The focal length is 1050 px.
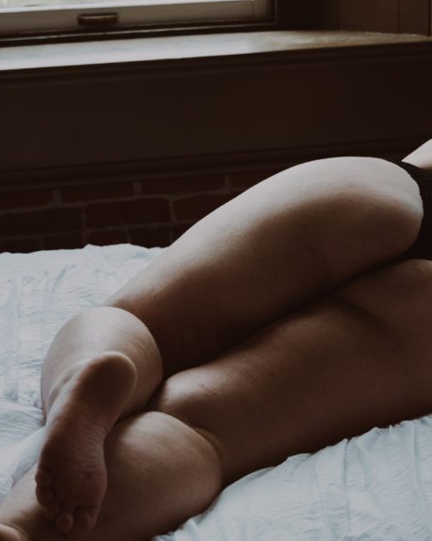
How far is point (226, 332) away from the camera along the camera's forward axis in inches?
53.7

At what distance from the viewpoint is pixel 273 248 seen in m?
1.36

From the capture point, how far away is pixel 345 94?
2818 mm

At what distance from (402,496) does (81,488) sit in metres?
0.34

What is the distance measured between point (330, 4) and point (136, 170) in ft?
2.62

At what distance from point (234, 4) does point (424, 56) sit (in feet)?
2.04

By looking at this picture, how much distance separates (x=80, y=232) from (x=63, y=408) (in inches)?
72.1

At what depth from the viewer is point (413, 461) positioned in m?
1.18

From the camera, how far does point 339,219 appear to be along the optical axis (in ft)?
4.45

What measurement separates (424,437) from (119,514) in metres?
0.38

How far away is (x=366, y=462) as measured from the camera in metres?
1.20

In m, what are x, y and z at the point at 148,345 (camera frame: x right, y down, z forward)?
(-0.08, 0.09, 1.30)

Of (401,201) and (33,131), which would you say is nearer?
(401,201)

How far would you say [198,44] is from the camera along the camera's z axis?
2900 millimetres

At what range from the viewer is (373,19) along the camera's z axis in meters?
2.96

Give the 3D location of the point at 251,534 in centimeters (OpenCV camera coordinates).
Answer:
(4, 27, 108)

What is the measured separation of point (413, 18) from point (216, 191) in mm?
725

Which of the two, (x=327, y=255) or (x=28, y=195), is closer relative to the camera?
(x=327, y=255)

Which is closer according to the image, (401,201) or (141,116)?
(401,201)

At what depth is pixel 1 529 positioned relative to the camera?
98cm

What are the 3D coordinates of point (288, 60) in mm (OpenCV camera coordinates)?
(191, -554, 2748)
